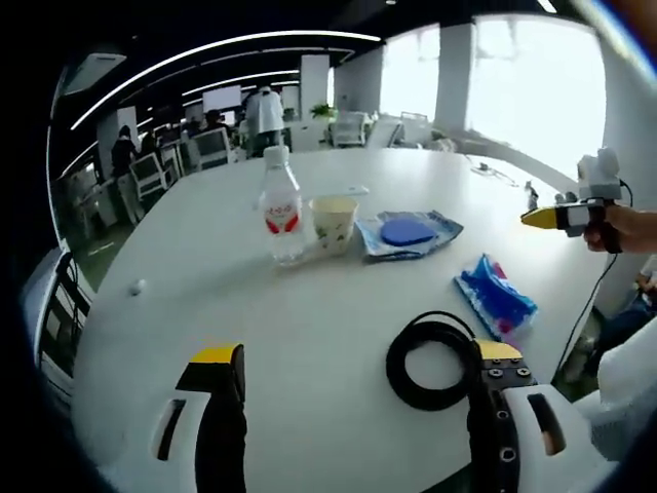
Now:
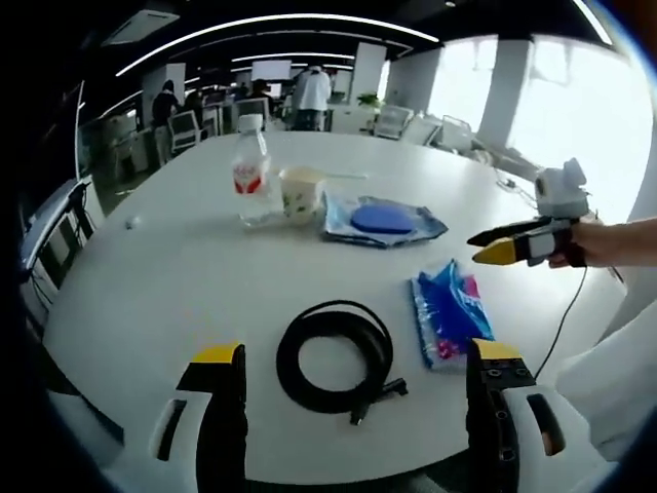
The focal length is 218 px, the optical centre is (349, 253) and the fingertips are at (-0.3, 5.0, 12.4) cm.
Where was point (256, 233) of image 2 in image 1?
[294, 272]
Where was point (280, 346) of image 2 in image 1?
[387, 361]
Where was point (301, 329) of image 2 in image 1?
[403, 343]
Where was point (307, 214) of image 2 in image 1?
[346, 241]
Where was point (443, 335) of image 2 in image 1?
[497, 314]
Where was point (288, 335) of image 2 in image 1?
[392, 350]
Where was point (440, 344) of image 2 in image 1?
[498, 322]
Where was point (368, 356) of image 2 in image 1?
[459, 352]
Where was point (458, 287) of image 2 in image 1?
[494, 274]
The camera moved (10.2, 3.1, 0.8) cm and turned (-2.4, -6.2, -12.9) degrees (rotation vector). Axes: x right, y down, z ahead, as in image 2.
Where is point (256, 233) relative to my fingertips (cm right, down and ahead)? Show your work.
In image 1: (294, 272)
Lens distortion: too large to triangulate
Estimated depth ≈ 32.0 cm
Right of the camera ≈ -14.7 cm
Down from the camera ≈ -3.1 cm
From the fingertips = (right, down, depth) - fingertips = (-14.7, -3.1, 32.0) - (-0.3, 5.0, 12.4) = (-14.4, -8.1, 19.6) cm
Would closing now pinch that exact spot? no
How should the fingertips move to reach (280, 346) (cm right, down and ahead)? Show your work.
In image 1: (387, 361)
Lens distortion: too large to triangulate
Estimated depth ≈ 19.0 cm
Right of the camera ≈ -6.7 cm
Down from the camera ≈ 9.0 cm
From the fingertips = (right, down, depth) - fingertips = (-6.7, 9.0, 19.0) - (-0.3, 5.0, 12.4) = (-6.4, 4.0, 6.6) cm
Would closing now pinch that exact spot? no
